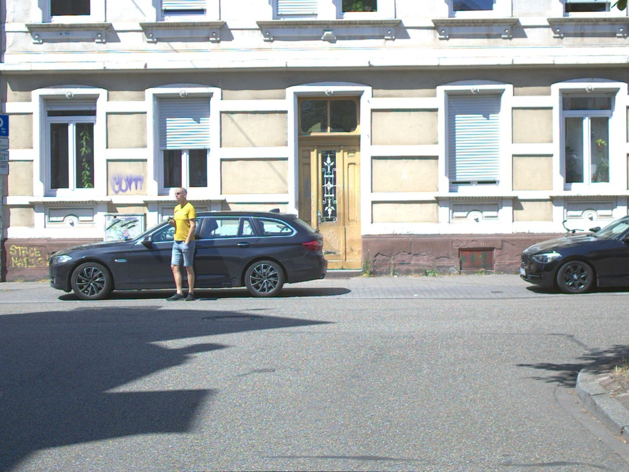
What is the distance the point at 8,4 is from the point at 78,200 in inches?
168

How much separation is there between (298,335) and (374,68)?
1302 centimetres

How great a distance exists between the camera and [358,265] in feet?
92.2

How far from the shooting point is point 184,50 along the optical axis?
27.8 metres

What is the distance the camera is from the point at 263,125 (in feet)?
91.2

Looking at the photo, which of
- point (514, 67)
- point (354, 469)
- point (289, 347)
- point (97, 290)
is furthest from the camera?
point (514, 67)

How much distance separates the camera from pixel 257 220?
23323 mm

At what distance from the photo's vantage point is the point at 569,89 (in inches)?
1092

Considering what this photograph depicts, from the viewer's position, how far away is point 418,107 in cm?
2773

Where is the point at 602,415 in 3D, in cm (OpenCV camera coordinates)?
(208, 128, 974)

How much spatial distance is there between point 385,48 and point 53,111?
6.99 metres

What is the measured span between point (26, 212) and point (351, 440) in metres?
20.1

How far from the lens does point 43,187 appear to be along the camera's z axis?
91.4 ft

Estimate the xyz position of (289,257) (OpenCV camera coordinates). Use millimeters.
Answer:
(-423, 361, 22990)

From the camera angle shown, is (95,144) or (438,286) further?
(95,144)

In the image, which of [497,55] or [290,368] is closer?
[290,368]

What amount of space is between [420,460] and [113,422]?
2.48 meters

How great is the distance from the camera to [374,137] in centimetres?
2781

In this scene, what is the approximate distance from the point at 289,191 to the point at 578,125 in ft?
20.2

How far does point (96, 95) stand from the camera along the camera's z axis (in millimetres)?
27877

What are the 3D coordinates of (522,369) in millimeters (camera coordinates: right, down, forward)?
(1960, 1248, 12732)

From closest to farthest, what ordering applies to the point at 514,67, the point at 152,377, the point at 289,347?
the point at 152,377
the point at 289,347
the point at 514,67

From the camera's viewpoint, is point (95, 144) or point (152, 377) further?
point (95, 144)
